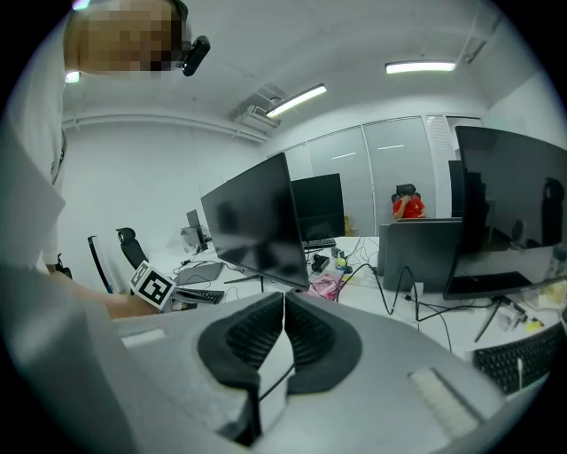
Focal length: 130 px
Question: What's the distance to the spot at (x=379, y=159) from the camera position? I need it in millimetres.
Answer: 2075 millimetres

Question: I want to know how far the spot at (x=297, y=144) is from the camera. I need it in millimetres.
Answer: 2929 millimetres

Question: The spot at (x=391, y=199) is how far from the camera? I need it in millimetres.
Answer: 2130 millimetres

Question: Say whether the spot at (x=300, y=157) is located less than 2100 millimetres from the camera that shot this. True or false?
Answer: false

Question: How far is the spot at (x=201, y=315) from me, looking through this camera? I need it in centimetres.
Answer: 6.2 centimetres

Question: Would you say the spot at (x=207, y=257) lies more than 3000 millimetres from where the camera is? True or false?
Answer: false

